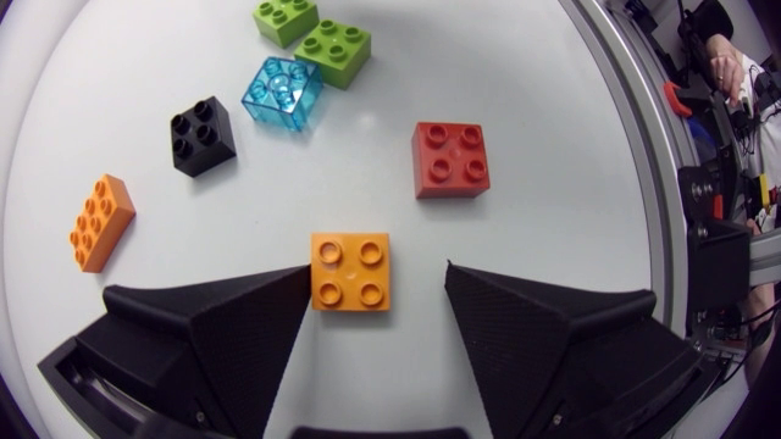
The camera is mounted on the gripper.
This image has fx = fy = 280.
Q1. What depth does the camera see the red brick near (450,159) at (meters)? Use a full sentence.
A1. The camera sees the red brick near (450,159) at a depth of 0.118 m.

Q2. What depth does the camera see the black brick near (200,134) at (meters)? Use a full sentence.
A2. The camera sees the black brick near (200,134) at a depth of 0.115 m.

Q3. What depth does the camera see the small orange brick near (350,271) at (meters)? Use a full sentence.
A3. The camera sees the small orange brick near (350,271) at a depth of 0.105 m.

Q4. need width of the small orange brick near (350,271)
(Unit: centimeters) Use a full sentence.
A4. The real width of the small orange brick near (350,271) is roughly 3.0 cm.

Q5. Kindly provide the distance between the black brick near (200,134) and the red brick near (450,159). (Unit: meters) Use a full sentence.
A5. The segment joining the black brick near (200,134) and the red brick near (450,159) has a length of 0.121 m.

